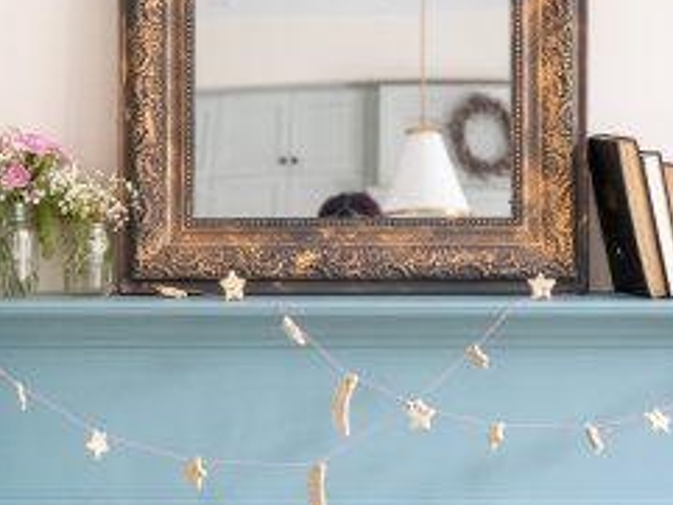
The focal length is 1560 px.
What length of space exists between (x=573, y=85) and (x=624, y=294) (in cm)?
31

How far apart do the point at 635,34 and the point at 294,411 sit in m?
0.74

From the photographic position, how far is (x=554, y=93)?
226cm

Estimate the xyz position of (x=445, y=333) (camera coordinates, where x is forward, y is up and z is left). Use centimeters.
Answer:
(219, -11, -15)

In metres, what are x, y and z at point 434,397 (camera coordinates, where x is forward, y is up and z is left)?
(2.23, -0.21, -0.14)

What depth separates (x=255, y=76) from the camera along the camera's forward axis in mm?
2271

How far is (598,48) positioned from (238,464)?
0.80 metres

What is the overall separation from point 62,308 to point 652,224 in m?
0.82

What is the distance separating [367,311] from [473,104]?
359 mm

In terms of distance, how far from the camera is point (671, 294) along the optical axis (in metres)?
2.17

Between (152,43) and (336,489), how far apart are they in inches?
27.4

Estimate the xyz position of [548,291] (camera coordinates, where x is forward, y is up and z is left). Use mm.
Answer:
(2164, -54, -293)

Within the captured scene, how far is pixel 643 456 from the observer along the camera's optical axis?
2224mm

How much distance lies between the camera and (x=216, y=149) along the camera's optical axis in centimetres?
227

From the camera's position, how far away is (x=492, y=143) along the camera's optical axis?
2.27m

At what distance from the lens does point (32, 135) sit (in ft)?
7.39

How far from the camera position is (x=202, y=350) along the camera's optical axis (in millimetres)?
2223

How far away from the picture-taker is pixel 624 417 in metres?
2.22
